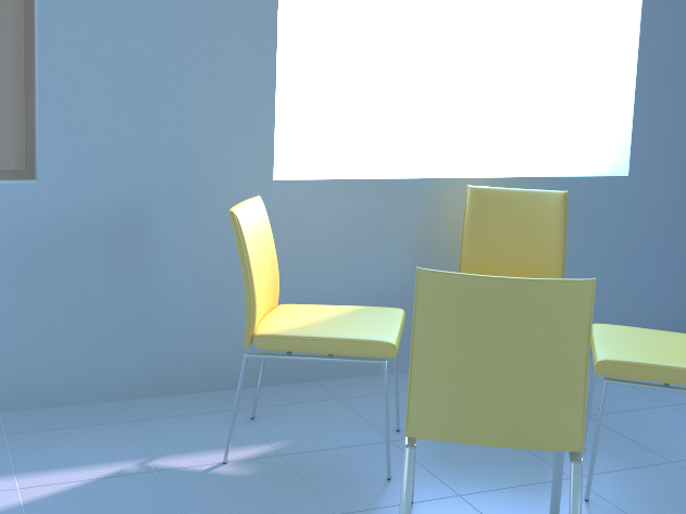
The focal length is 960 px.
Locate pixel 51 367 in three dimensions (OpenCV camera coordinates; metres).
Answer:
(-0.91, 0.35, 3.01)

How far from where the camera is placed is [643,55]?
12.2 ft

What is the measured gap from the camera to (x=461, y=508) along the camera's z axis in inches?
97.2

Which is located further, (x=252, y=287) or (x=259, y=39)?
(x=259, y=39)

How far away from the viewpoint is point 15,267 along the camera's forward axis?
291 centimetres

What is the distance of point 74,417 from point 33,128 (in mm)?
896

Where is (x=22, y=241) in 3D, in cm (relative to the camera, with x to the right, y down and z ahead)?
(-97, -5, 290)

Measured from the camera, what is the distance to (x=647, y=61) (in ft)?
12.2

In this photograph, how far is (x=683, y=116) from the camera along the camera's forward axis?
12.6ft

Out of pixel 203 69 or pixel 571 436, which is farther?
pixel 203 69

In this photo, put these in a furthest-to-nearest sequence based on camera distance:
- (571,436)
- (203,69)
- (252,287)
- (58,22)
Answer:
(203,69), (58,22), (252,287), (571,436)

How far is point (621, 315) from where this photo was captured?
391cm

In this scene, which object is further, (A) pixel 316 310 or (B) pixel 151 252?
(B) pixel 151 252

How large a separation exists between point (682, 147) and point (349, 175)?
142cm

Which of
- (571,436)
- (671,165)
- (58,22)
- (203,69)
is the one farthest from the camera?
(671,165)

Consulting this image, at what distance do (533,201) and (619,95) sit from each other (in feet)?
2.61

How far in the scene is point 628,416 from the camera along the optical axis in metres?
3.19

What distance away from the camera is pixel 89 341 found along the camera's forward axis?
3047mm

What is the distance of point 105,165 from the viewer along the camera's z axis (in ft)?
9.71

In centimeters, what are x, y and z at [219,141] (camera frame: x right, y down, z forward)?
(-40, -37, 309)

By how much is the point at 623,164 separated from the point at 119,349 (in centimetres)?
207

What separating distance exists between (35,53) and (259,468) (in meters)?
1.39

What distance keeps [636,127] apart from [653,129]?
9 cm
